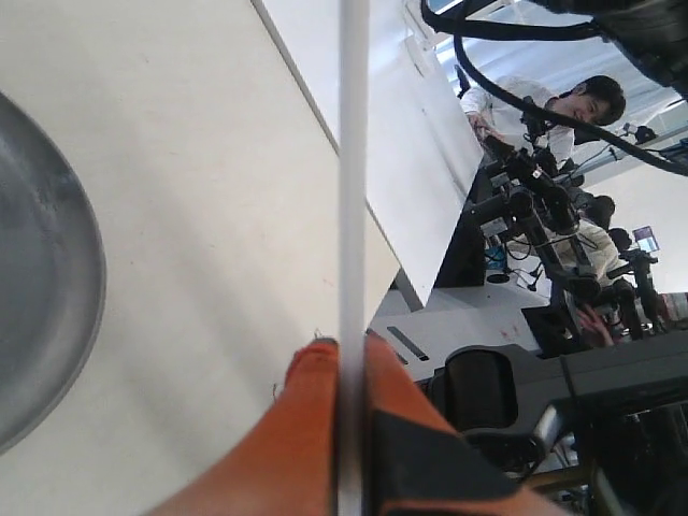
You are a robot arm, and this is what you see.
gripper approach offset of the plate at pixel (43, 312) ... 17.7 centimetres
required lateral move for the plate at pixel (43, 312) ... left
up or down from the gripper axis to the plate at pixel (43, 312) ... down
